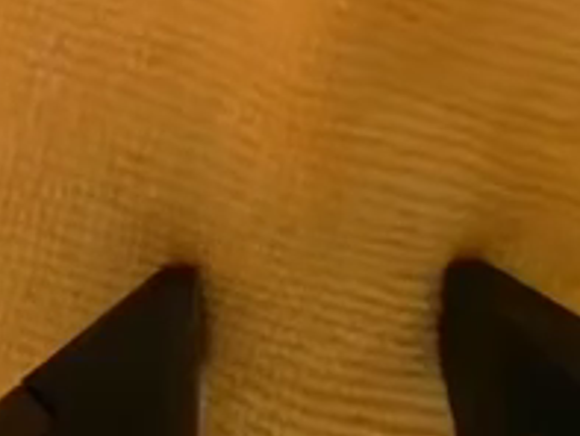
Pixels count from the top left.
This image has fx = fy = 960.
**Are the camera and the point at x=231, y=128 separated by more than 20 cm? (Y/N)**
N

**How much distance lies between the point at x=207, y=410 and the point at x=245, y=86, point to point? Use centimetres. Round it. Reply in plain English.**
It's about 4 cm.

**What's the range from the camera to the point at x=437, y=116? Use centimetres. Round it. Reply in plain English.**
It's roughly 10 cm from the lens.

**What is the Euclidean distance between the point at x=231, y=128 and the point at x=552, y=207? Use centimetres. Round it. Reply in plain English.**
It's about 4 cm.

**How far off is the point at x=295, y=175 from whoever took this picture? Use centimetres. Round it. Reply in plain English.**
The point at x=295, y=175 sits about 10 cm away.

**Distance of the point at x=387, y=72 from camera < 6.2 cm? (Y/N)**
N

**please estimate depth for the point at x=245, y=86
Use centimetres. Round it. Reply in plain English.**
It's about 10 cm away.

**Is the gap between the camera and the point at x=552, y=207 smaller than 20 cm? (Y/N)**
Y

